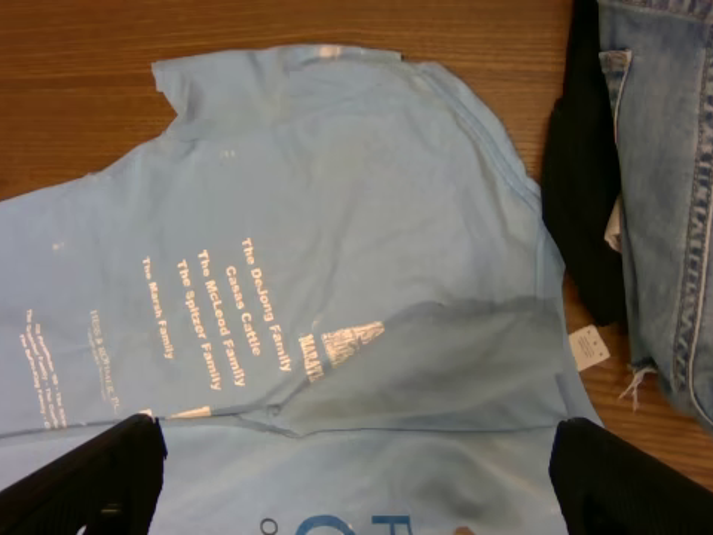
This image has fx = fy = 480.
Along the camera's viewing axis, the spot at pixel <580, 171> is 12.1 inches out.
In the comparison between the spot at pixel <565, 300> and the spot at pixel <43, 399>, the closer to the camera is the spot at pixel <565, 300>.
Along the camera's viewing axis, the spot at pixel <685, 464> is 13.1 inches out.
Comparing the spot at pixel <331, 141> with the spot at pixel <110, 458>, the nearer to the camera is the spot at pixel <110, 458>.
Between the spot at pixel <110, 458> and the spot at pixel <685, 464>, the distance is 15.2 inches.
